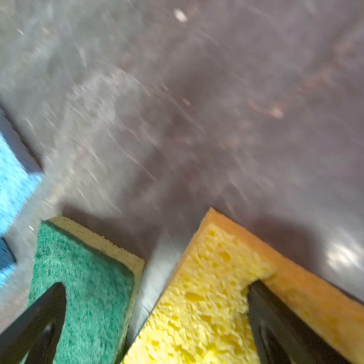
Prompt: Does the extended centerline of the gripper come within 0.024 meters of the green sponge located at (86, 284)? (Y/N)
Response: N

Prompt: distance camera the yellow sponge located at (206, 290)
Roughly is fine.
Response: 0.09 meters

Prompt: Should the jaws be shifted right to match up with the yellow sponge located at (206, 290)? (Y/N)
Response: Y

